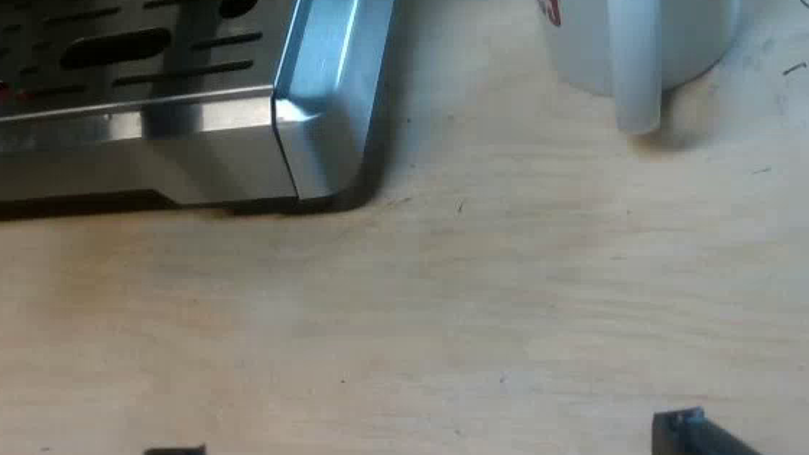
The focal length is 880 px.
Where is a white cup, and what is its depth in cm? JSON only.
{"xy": [637, 5], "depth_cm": 29.1}
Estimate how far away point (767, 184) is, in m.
0.327
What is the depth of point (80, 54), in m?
0.401
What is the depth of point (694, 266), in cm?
31.7
